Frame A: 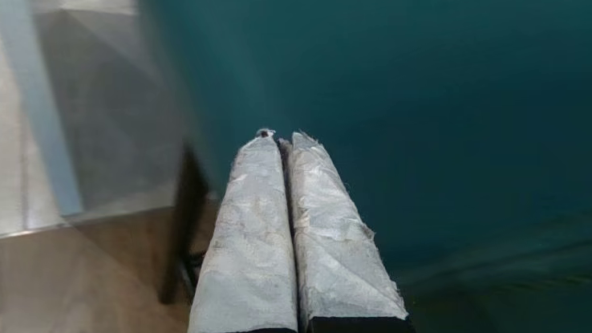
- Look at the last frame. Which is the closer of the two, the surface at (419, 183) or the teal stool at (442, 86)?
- The surface at (419, 183)
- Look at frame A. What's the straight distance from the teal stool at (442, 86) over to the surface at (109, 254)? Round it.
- 73 centimeters
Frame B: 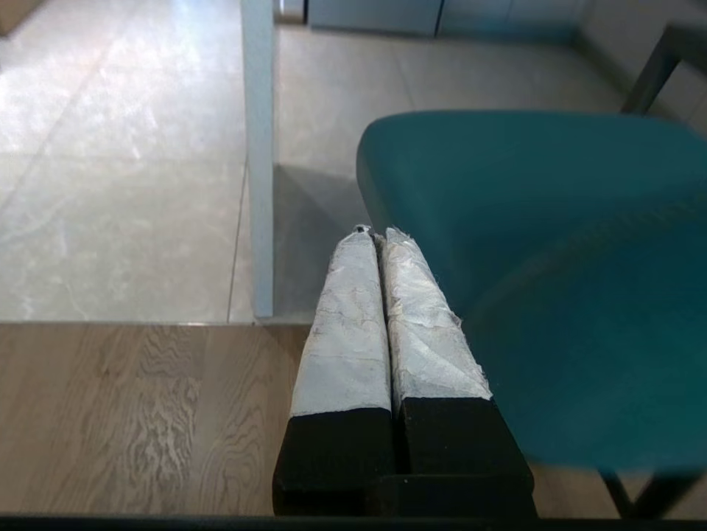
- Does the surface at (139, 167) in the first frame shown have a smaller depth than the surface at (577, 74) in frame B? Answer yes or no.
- Yes
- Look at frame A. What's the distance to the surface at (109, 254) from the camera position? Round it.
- 88 centimeters
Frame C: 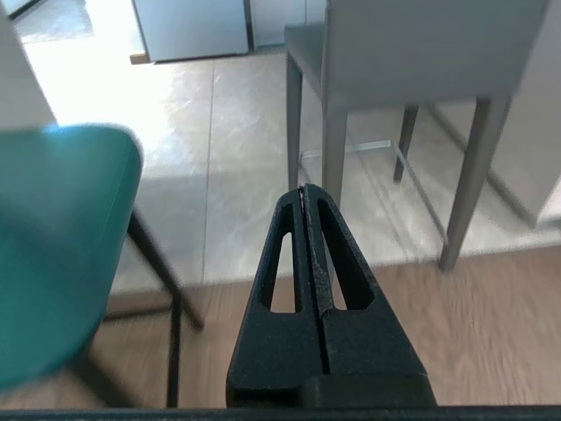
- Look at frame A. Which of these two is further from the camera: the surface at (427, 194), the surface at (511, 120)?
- The surface at (511, 120)
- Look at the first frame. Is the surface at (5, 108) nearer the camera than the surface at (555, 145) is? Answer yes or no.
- No
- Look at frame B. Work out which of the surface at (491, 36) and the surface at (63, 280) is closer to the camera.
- The surface at (63, 280)
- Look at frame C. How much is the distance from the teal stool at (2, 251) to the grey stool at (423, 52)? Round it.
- 68 centimeters
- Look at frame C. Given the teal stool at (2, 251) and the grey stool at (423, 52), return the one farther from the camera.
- The grey stool
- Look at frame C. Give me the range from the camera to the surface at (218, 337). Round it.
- 99 centimeters
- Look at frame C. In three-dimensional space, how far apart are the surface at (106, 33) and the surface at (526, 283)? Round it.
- 315 centimeters
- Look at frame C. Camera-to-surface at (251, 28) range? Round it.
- 237 centimeters
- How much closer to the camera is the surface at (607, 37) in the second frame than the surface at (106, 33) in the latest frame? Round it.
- 58 centimeters
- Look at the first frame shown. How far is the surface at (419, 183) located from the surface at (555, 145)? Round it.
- 8 centimeters
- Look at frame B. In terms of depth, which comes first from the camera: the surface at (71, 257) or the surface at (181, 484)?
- The surface at (181, 484)
